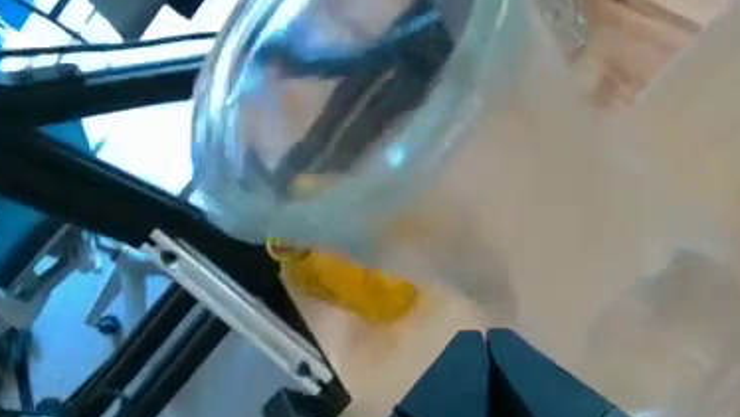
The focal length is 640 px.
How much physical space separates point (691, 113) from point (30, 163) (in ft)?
1.112

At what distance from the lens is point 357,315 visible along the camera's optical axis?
1.457 ft

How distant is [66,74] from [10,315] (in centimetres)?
141.3

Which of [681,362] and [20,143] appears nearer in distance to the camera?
[681,362]

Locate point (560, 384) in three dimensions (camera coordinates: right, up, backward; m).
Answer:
(0.024, -0.022, -0.078)

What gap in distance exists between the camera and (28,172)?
37.6cm

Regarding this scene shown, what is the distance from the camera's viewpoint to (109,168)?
0.409 m

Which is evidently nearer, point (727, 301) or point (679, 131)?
point (727, 301)

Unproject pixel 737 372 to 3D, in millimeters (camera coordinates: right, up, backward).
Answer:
(96, -43, -156)

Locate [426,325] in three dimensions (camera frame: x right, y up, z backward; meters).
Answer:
(0.037, -0.075, -0.405)

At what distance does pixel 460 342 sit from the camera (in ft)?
0.312

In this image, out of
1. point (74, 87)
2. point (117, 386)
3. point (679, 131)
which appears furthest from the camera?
point (117, 386)

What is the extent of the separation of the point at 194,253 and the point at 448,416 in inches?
15.75

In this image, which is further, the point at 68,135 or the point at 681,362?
the point at 68,135

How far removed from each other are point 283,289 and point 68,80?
0.708ft

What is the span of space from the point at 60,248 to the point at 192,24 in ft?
3.580

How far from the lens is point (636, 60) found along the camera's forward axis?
0.384m

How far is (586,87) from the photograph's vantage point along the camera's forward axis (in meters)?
0.399

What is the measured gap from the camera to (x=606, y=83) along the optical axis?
392 mm

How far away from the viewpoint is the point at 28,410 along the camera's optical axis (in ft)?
1.819

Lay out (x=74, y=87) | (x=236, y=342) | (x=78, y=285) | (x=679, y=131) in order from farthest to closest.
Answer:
1. (x=78, y=285)
2. (x=236, y=342)
3. (x=74, y=87)
4. (x=679, y=131)

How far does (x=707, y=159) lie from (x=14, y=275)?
1678 mm

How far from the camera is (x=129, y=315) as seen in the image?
208.5cm
